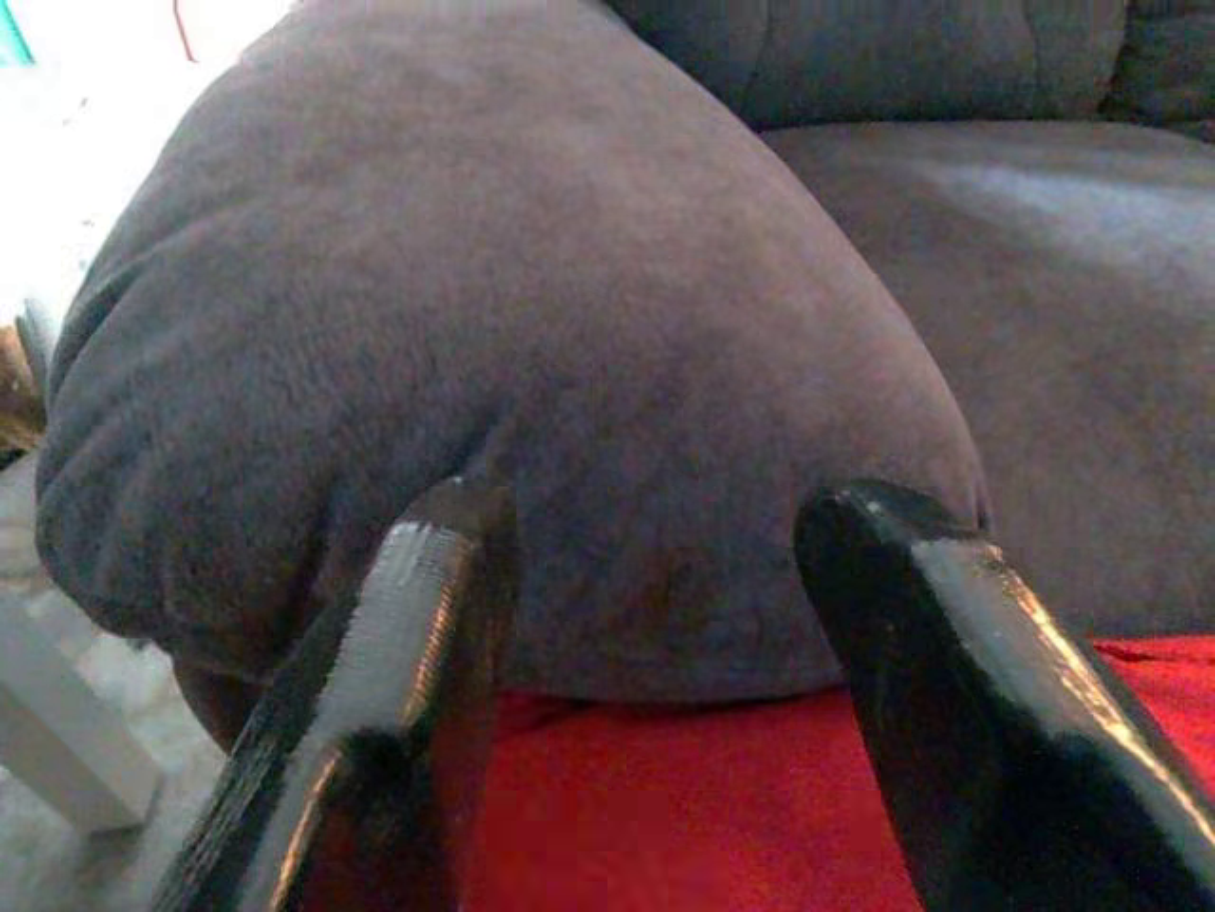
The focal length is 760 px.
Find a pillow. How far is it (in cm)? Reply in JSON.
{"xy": [445, 238], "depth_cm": 16.1}
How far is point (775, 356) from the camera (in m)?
0.17
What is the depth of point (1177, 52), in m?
0.71
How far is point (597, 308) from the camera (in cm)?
15.8
